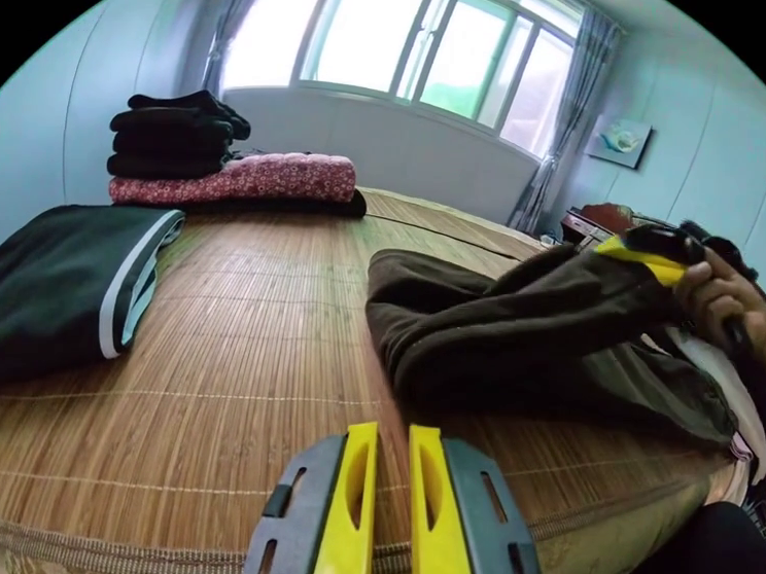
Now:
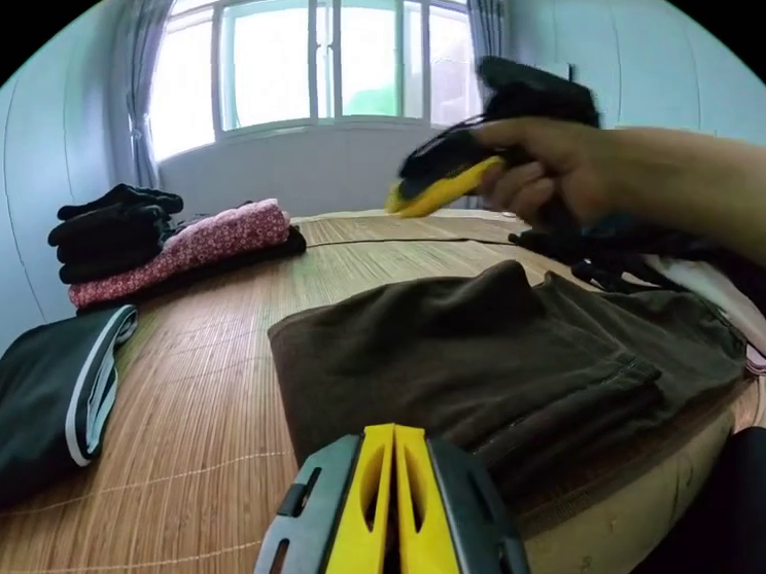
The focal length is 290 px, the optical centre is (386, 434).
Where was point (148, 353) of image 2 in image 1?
[194, 263]
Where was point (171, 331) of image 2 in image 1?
[222, 250]
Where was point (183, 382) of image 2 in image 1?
[241, 302]
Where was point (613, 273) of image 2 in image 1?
[634, 330]
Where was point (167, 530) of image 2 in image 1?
[223, 454]
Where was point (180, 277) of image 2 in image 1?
[233, 202]
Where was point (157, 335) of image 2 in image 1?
[204, 249]
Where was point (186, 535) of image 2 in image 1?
[251, 464]
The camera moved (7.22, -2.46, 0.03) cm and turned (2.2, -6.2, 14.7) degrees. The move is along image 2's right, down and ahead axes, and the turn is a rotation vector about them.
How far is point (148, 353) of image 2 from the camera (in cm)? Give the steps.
In image 1: (194, 263)
Lens distortion: too large to triangulate
Estimated depth ≈ 29.7 cm
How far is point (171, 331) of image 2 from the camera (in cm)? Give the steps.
In image 1: (222, 250)
Lens distortion: too large to triangulate
Estimated depth ≈ 33.3 cm
